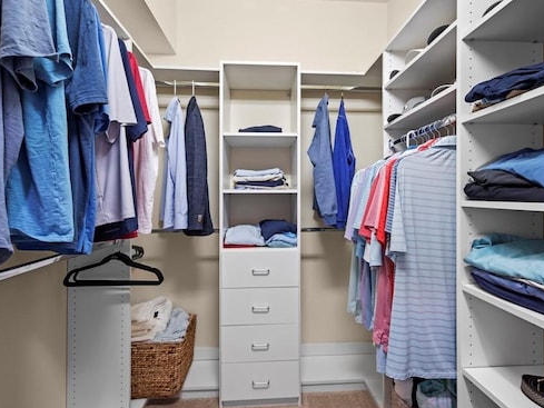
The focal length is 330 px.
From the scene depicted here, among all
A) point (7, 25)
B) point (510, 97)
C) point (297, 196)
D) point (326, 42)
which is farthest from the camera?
point (326, 42)

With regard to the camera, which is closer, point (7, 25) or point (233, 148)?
point (7, 25)

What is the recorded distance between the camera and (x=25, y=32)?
63cm

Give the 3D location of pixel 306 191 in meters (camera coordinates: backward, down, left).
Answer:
(-2.39, -0.09, -0.25)

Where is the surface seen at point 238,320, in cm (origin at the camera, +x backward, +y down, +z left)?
(-194, 68, 19)

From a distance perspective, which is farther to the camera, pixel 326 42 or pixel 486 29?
pixel 326 42

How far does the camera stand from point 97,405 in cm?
162

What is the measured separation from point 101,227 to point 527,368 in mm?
1571

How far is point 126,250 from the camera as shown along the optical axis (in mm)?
1663

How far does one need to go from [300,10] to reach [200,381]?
8.71 ft

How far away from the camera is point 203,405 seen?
2036 mm

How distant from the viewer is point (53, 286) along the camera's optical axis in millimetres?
1487

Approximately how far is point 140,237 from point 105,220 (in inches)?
52.6

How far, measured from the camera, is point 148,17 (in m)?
1.85

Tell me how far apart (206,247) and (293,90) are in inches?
48.7

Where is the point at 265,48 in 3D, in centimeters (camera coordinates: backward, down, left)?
(-237, -112, 4)

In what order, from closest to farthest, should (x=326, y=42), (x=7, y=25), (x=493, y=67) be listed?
(x=7, y=25) < (x=493, y=67) < (x=326, y=42)

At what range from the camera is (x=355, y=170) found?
228 centimetres

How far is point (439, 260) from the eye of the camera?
1198 mm

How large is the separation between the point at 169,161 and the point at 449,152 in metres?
1.42

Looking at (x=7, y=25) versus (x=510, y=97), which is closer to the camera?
(x=7, y=25)

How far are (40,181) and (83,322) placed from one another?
1161 mm

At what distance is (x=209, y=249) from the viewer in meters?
2.34
